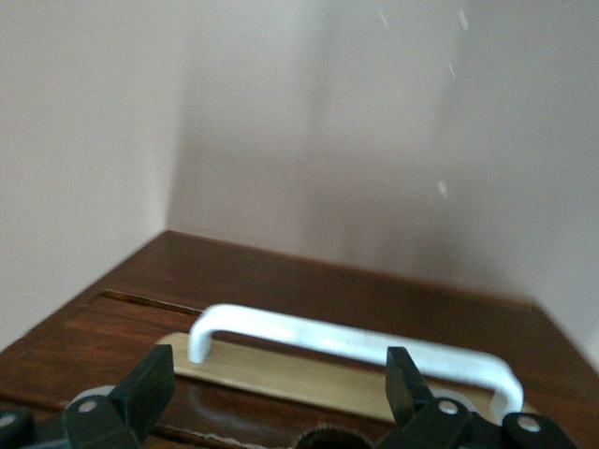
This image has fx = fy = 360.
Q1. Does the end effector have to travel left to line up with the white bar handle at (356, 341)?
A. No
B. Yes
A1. A.

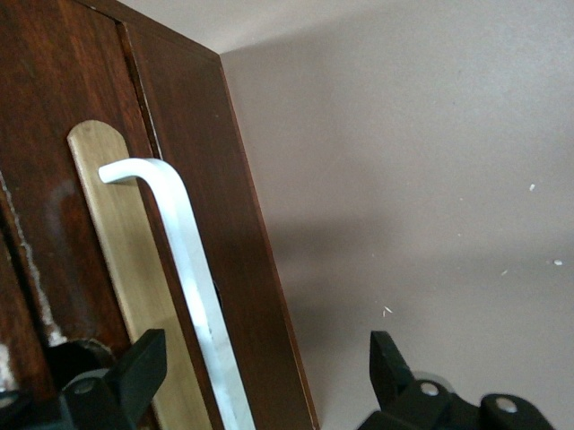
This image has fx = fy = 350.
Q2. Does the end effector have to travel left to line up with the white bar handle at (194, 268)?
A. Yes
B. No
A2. A.

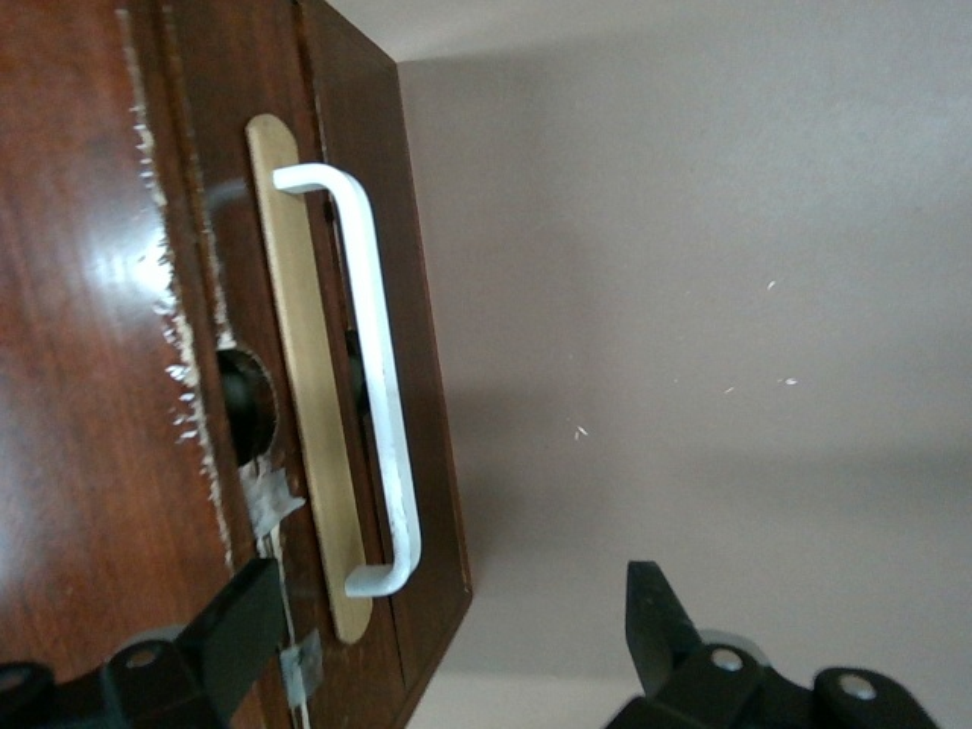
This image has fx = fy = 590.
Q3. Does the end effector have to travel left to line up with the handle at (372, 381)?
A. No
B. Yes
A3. B.

